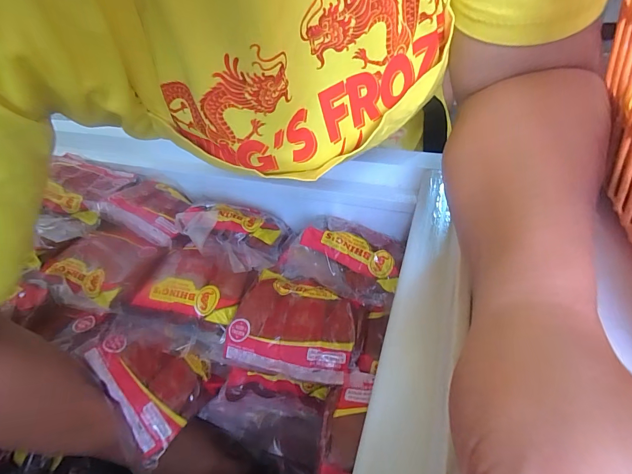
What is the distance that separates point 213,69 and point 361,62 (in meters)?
0.088

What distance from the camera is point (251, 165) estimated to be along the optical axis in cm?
23.8

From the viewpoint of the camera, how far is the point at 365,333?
0.322 metres

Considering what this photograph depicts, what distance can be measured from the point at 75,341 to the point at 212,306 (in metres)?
0.145

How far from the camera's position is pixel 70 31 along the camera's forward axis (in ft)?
0.508

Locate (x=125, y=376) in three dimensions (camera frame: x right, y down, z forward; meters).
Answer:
(-0.182, 0.134, 0.330)

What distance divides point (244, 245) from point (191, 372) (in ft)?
0.460

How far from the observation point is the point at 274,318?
32.8 centimetres

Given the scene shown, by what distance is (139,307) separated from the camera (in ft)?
1.214

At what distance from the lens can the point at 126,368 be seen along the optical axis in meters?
0.331

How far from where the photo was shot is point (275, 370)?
308 mm

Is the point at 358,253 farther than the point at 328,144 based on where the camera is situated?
Yes

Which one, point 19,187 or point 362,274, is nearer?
point 19,187

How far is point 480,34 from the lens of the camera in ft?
0.702

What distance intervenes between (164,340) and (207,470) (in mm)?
157

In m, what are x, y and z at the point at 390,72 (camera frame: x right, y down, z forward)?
(0.047, -0.103, 0.216)

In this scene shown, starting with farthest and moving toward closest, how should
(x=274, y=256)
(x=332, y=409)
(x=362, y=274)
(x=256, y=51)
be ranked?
(x=274, y=256), (x=362, y=274), (x=332, y=409), (x=256, y=51)

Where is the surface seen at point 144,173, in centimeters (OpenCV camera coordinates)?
(-25.0, -9.3, 50.1)

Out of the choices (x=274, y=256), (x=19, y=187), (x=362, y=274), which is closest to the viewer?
(x=19, y=187)

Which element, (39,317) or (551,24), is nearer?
(551,24)

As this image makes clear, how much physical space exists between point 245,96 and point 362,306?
0.219 meters

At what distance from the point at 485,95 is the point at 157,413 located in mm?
379

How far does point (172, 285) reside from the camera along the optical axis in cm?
36.9
